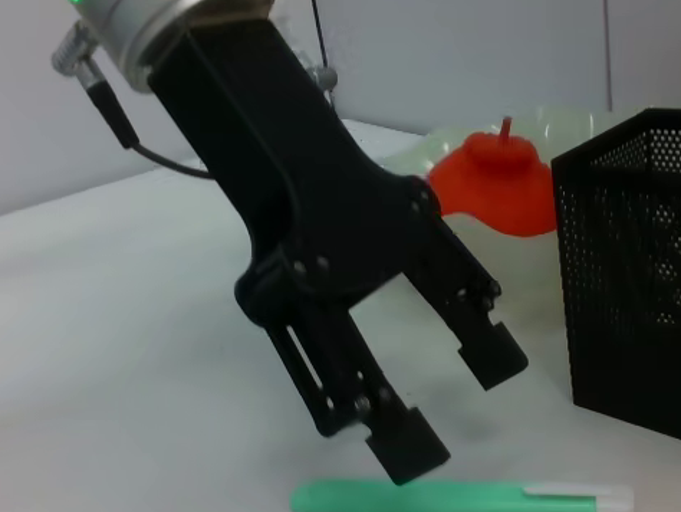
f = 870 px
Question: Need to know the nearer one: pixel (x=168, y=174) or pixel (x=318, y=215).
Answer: pixel (x=318, y=215)

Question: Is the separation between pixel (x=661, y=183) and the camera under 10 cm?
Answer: no

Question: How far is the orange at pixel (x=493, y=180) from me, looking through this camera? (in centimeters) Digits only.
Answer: 49.8

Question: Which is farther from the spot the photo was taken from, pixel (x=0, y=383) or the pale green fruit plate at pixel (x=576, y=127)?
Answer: pale green fruit plate at pixel (x=576, y=127)

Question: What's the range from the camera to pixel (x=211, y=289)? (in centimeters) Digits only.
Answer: 56.8

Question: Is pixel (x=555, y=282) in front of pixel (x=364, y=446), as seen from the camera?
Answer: no

